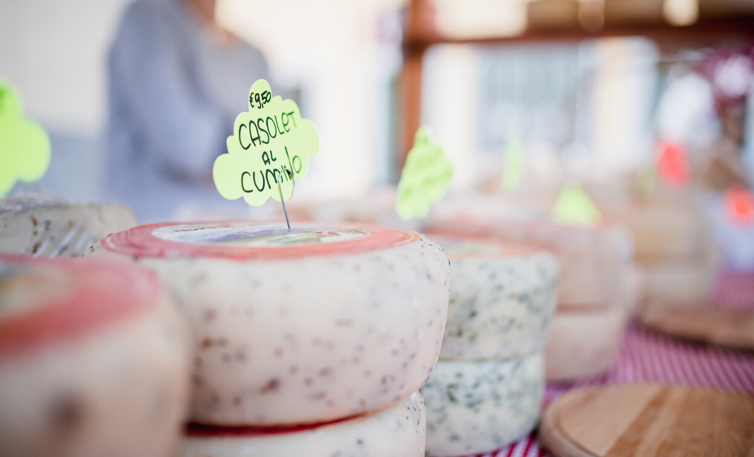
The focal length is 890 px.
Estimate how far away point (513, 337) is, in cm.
65.6
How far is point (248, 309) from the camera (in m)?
0.435
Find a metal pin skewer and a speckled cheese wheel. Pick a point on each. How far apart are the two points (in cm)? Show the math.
Metal pin skewer: pixel (281, 195), depth ≈ 57.8 cm
Speckled cheese wheel: pixel (299, 316), depth ≈ 44.2 cm
Offset in the image plane ≈ 7.0 cm
Depth offset = 57.8 - 44.2 = 13.6 cm
Distance = sqrt(offset in the image plane^2 + depth offset^2) = sqrt(7.0^2 + 13.6^2) = 15.3 cm
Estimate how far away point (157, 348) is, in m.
0.372
